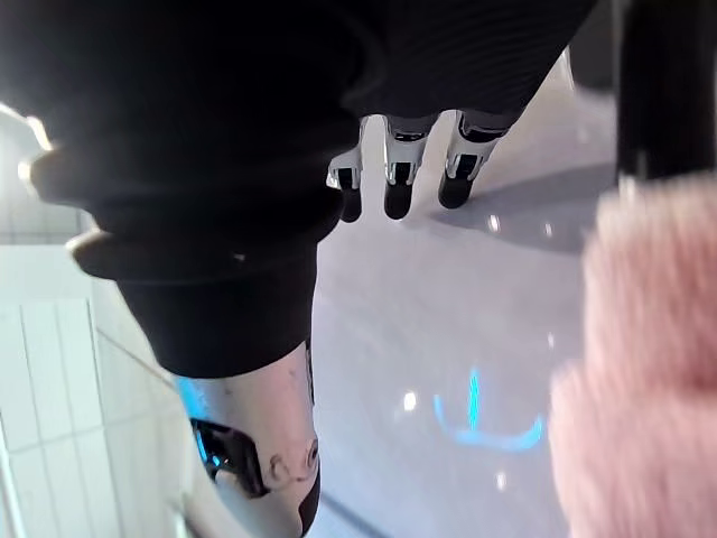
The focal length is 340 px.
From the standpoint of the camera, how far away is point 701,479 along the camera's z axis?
0.255 ft

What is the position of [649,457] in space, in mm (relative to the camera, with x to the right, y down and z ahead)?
(78, 46, 86)

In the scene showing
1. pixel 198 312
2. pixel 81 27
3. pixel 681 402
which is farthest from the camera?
pixel 681 402

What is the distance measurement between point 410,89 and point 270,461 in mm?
80

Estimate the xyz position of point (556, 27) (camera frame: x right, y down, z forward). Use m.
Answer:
(0.040, -0.049, 0.065)

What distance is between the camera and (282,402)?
7.1cm

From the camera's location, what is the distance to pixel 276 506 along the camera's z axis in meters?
0.080

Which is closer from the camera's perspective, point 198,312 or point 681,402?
point 198,312

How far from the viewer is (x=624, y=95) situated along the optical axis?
78 millimetres

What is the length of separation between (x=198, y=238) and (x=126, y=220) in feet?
0.035

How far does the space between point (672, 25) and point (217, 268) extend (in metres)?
0.097

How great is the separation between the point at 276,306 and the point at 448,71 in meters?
0.052

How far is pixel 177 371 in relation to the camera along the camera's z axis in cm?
6.7

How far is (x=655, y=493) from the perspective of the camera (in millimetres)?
84

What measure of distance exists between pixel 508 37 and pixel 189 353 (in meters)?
0.084

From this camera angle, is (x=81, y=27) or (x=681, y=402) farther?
(x=681, y=402)

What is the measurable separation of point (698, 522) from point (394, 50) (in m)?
0.127

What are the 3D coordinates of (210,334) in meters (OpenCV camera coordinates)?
(-0.025, 0.010, 0.061)

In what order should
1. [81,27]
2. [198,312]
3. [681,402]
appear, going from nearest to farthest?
1. [81,27]
2. [198,312]
3. [681,402]

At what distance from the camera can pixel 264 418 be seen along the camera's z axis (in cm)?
6.9

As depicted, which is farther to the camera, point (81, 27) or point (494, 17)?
point (494, 17)

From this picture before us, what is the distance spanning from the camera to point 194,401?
0.069 metres

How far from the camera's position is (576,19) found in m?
0.066
